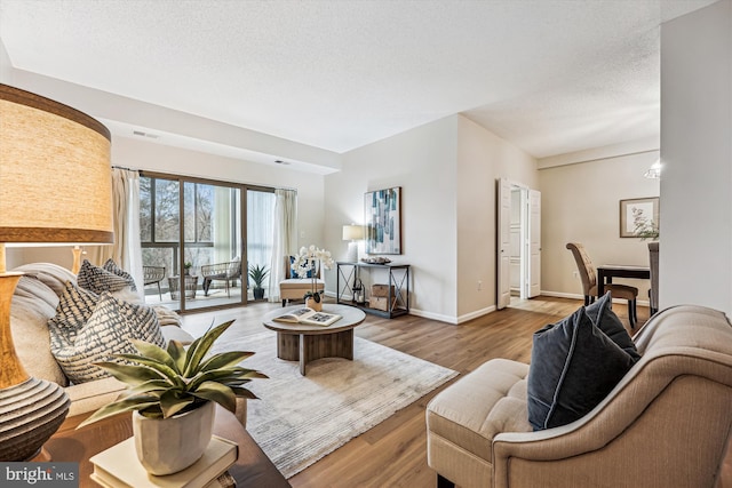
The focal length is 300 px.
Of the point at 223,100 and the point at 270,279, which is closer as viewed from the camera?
the point at 223,100

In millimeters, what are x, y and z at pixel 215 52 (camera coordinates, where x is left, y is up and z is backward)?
(1312, 1676, -2629)

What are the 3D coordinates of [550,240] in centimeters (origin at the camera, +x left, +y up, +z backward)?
(-372, 7, -607)

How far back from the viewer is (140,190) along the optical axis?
4.21 meters

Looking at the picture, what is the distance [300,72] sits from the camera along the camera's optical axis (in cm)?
297

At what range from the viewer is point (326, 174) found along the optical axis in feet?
20.0

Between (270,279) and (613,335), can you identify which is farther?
(270,279)

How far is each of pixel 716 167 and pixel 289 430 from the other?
10.8ft

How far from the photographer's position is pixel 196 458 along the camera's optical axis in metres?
0.62

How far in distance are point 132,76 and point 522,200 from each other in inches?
241

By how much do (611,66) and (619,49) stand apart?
0.98 ft

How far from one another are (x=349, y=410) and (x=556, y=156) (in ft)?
20.3

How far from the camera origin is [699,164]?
2.14 m

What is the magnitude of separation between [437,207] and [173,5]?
3339 mm

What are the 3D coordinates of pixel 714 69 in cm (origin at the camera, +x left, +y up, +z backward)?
(-243, 122, -210)

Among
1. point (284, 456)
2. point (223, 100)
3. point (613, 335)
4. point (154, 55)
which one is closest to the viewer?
point (613, 335)

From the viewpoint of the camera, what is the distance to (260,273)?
5461mm

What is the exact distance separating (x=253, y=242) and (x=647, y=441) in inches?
212

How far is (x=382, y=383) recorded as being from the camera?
2.31 m

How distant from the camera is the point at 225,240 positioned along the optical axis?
5090mm

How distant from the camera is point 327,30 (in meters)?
2.37

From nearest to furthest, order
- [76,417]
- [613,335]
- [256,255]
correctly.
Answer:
1. [76,417]
2. [613,335]
3. [256,255]

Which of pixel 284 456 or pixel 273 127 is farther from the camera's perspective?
pixel 273 127
